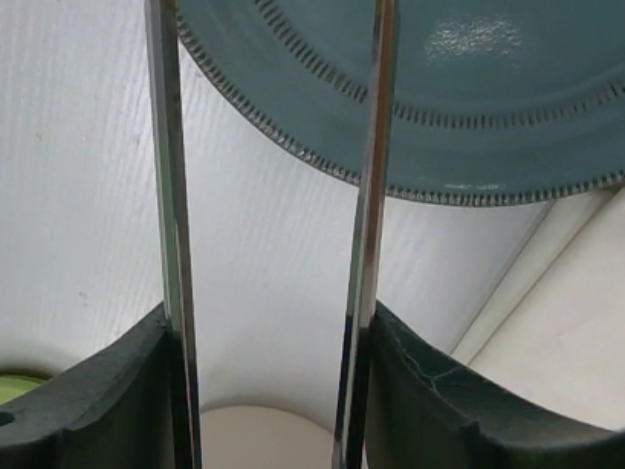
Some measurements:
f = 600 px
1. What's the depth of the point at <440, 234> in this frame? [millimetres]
The depth is 245 millimetres.
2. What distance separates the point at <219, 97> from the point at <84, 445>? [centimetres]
Estimated: 18.0 centimetres.
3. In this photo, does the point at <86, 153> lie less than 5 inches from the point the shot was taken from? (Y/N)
N
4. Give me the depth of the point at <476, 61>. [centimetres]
The depth is 20.1 centimetres.
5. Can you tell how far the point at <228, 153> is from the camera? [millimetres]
Depth: 237 millimetres.
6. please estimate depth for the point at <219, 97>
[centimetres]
About 22.6 centimetres.
